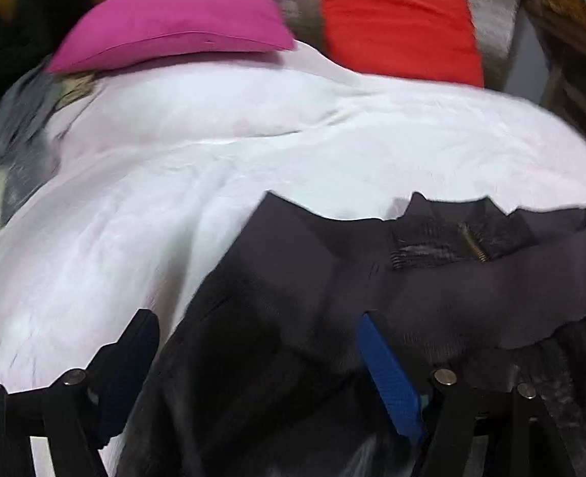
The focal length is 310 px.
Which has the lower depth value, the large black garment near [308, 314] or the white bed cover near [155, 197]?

large black garment

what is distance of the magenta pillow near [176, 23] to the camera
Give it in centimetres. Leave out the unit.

34.3

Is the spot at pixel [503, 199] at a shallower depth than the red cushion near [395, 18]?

Yes

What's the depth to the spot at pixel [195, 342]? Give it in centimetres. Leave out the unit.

17.3

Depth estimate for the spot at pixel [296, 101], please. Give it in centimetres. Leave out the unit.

43.1

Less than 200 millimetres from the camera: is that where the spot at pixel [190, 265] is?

No

